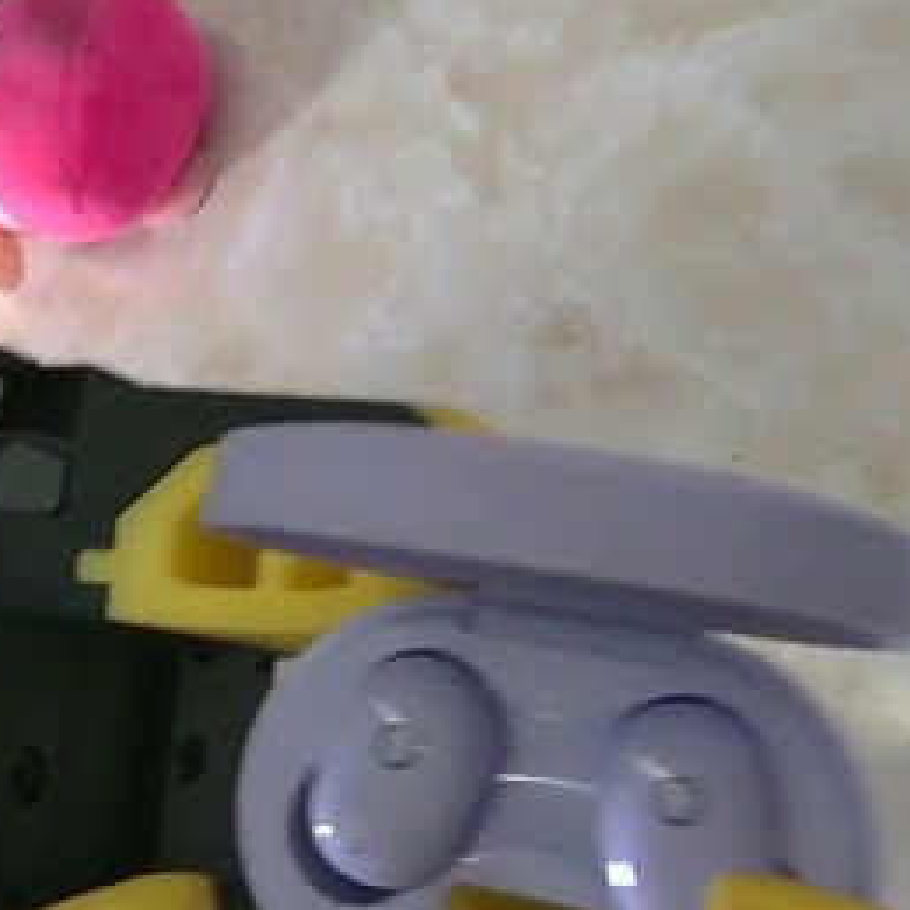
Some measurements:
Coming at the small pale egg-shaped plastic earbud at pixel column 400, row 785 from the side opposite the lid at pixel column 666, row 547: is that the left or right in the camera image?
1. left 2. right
1
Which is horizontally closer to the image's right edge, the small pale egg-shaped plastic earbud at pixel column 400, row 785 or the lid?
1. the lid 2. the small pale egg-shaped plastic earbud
1
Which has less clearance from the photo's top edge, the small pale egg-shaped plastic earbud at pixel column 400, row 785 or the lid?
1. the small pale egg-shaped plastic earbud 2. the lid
2
